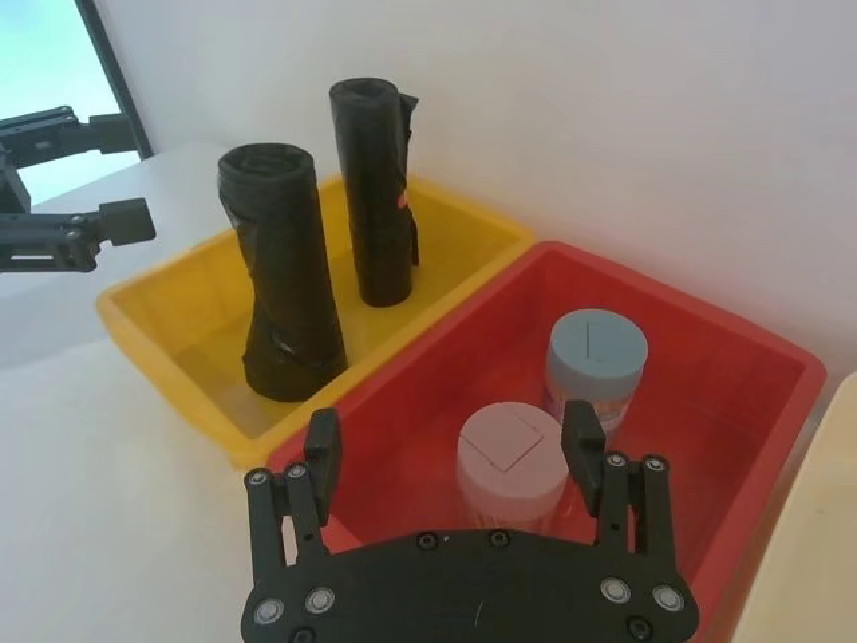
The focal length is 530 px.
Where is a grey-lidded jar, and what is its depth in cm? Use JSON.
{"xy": [599, 348], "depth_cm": 26.6}
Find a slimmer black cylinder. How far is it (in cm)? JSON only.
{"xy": [370, 110], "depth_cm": 30.8}
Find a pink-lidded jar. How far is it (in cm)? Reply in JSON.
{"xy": [513, 469], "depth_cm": 21.9}
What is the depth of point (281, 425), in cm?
25.5
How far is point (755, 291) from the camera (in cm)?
31.2
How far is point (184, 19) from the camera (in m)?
0.563
